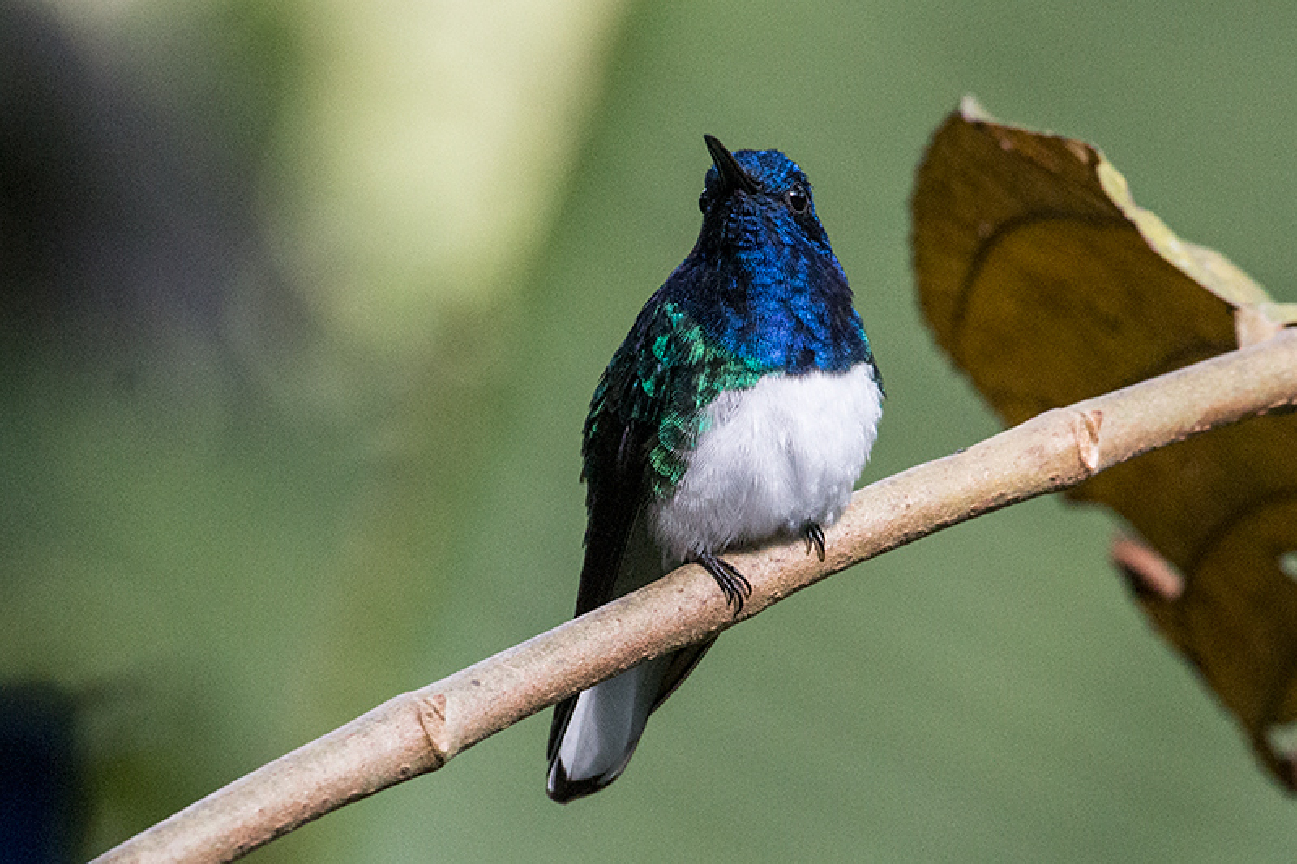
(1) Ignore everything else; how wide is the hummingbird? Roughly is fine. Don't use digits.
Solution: thirty-six millimetres
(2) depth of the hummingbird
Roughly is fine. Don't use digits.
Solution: two hundred forty-one millimetres
